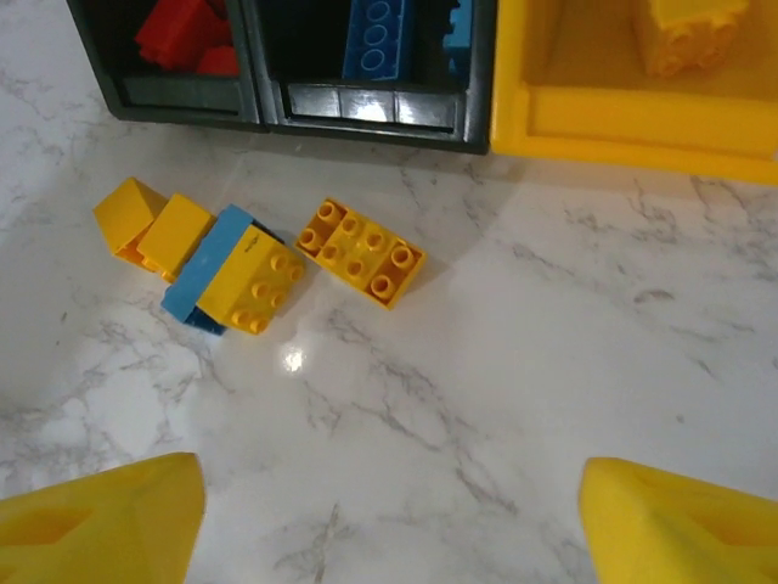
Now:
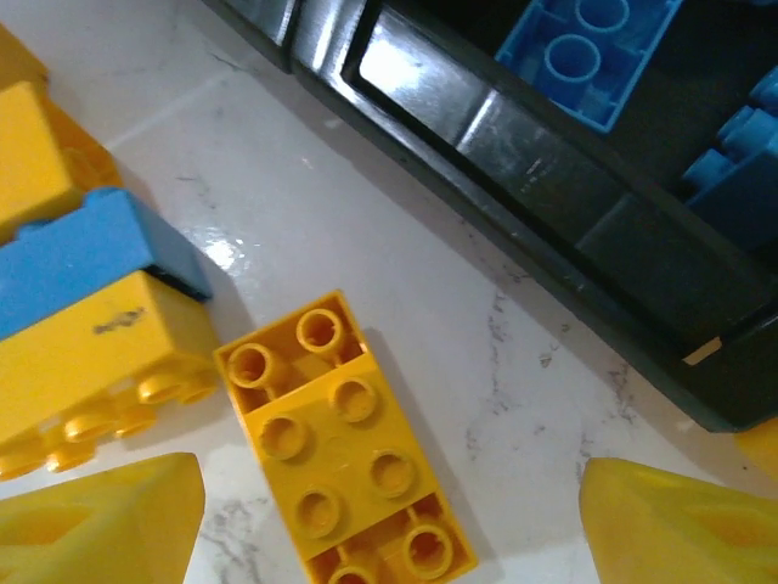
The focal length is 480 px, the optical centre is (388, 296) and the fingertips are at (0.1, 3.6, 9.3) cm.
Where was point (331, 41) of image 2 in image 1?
[276, 109]
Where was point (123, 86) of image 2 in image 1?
[204, 186]
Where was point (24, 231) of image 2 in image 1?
[202, 239]
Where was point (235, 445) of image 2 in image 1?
[323, 288]
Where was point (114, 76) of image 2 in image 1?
[198, 184]
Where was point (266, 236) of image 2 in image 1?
[295, 207]
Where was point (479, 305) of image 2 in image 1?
[396, 178]
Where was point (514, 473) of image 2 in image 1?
[441, 230]
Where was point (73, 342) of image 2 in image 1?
[240, 259]
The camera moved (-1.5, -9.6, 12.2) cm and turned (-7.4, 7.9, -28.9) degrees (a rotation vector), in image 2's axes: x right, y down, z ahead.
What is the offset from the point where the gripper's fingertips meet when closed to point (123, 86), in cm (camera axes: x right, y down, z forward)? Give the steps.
Same point in image 1: (204, 186)
Lens distortion: small
With the camera's turn undone = (204, 186) rotated by (7.4, -7.9, 28.9) degrees = (217, 10)
Parallax in x = 217 − 123 = 94 px
Pixels from centre = 217 − 388 = -171 px
Depth = (focal length × move right − pixels from centre × move ahead) / parallax = (480 × (-1.5) − (-171) × 12.2) / 94 = (-720 − (-2086.2)) / 94 = 1366.2 / 94 = 14.5 cm
Right of the camera = (x − centre x) × depth / focal length = (123 − 388) × 14.5 / 480 = -8.0 cm
Down from the camera = (y − centre y) × depth / focal length = (86 − 296) × 14.5 / 480 = -6.3 cm
From the fingertips = (right, down, depth) − fingertips = (-8.0, -6.3, 14.5) − (0.1, 3.6, 9.3) = (-8.1, -9.9, 5.2) cm
Between the fingers? no
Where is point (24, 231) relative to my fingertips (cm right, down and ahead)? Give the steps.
Same point in image 1: (202, 239)
Lens distortion: small
With the camera's turn undone = (202, 239) rotated by (7.4, -7.9, 28.9) degrees = (189, 62)
Parallax in y = 62 − 231 = -169 px
Pixels from centre = 62 − 296 = -234 px
Depth = (focal length × move down − pixels from centre × move ahead) / parallax = (480 × (-9.6) − (-234) × 12.2) / (-169) = (-4608 − (-2854.8)) / (-169) = -1753.2 / (-169) = 10.4 cm
Right of the camera = (x − centre x) × depth / focal length = (24 − 388) × 10.4 / 480 = -7.9 cm
Down from the camera = (y − centre y) × depth / focal length = (231 − 296) × 10.4 / 480 = -1.4 cm
From the fingertips = (right, down, depth) − fingertips = (-7.9, -1.4, 10.4) − (0.1, 3.6, 9.3) = (-8.0, -5.0, 1.1) cm
Between the fingers? no
